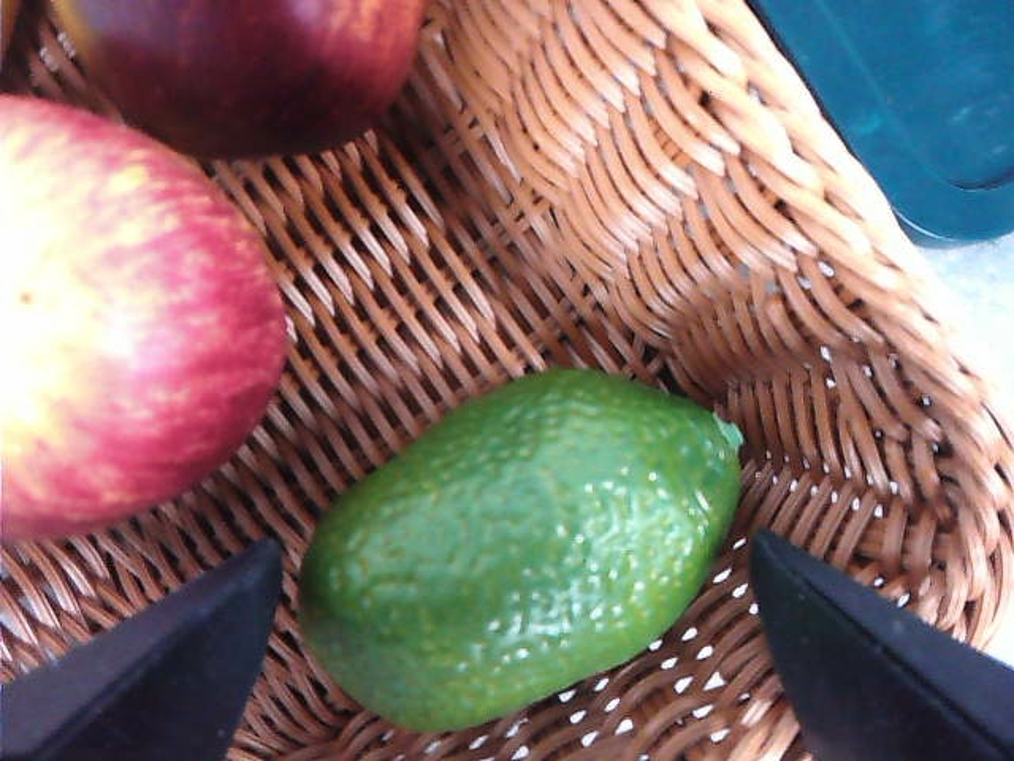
width of the avocado at <523, 541> in scene: 52 mm.
sensor-to-red peach at <129, 317> distance: 109 mm.
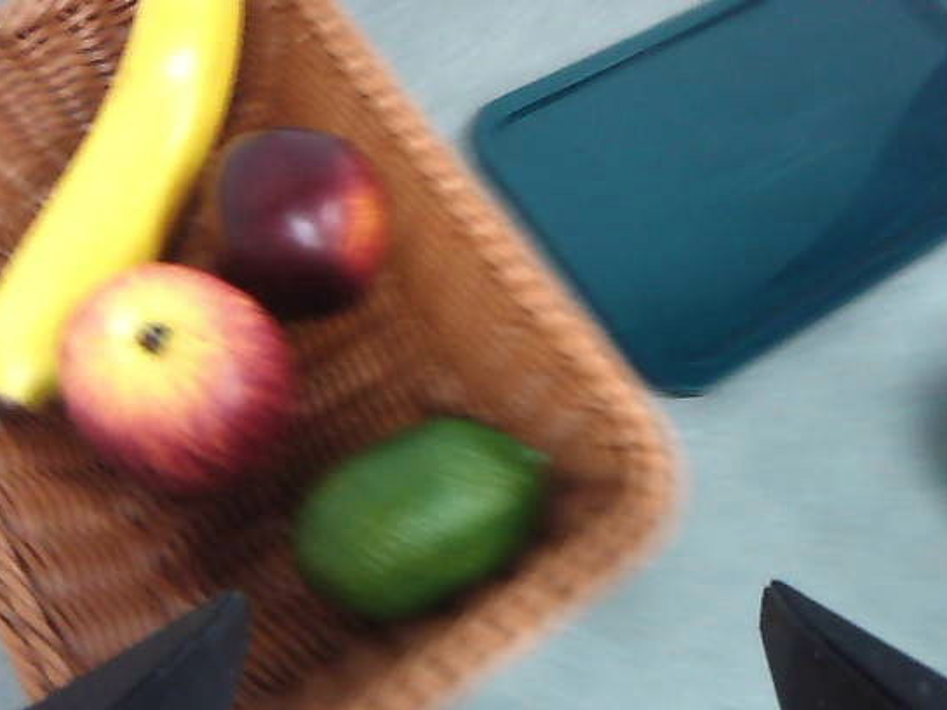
width of the dark maroon fruit at <300, 213> in scene: 59 mm.
sensor-to-red-orange peach at <173, 369> distance: 245 mm.
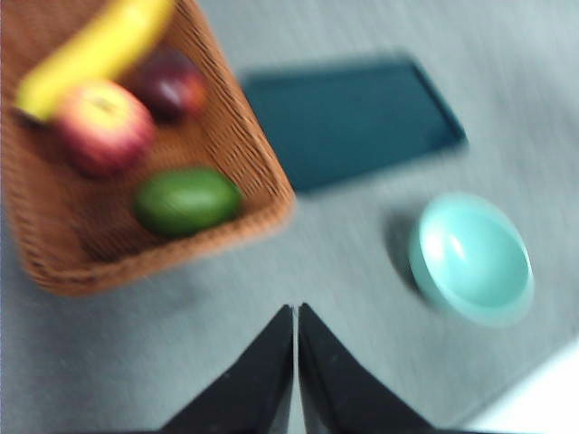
sensor-to-wicker basket at <259, 145> distance: 361 mm.
